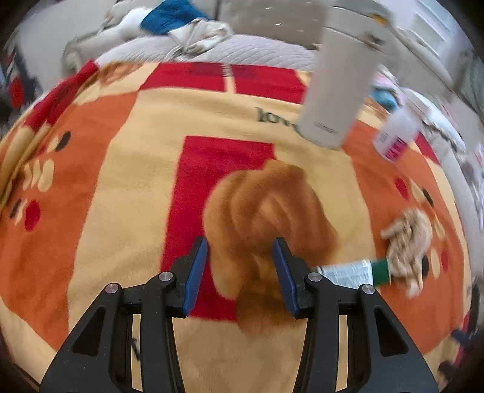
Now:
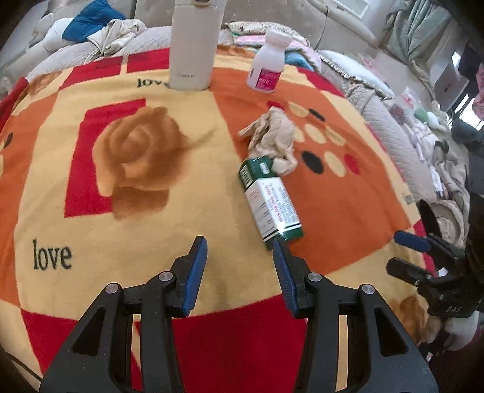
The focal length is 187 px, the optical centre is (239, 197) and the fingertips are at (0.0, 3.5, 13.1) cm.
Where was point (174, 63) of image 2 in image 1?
[313, 106]
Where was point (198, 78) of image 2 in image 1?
[338, 135]
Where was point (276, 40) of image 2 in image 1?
[416, 107]
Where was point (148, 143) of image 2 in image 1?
[289, 229]
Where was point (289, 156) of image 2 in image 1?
[419, 276]
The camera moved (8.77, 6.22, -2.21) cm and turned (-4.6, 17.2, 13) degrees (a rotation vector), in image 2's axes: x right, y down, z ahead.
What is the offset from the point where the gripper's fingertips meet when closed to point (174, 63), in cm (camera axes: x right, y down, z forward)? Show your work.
In image 1: (313, 106)
Lens distortion: too large to triangulate
Depth by eye ≈ 18.5 cm
Right of the camera ≈ -8.4 cm
Down from the camera ≈ -17.4 cm
Offset = (right, down, depth) - fingertips = (-8.4, -17.4, 18.5) - (0.0, 3.5, 13.1) = (-8.4, -20.9, 5.4) cm
Would the fingertips close on that exact spot? no
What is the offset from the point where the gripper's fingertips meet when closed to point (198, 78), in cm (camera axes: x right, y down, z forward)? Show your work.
In image 1: (338, 135)
Lens distortion: too large to triangulate
Depth by eye ≈ 20.9 cm
Right of the camera ≈ -5.5 cm
Down from the camera ≈ -15.9 cm
Offset = (right, down, depth) - fingertips = (-5.5, -15.9, 20.9) - (0.0, 3.5, 13.1) = (-5.5, -19.4, 7.8) cm
Would the fingertips close on that exact spot? no
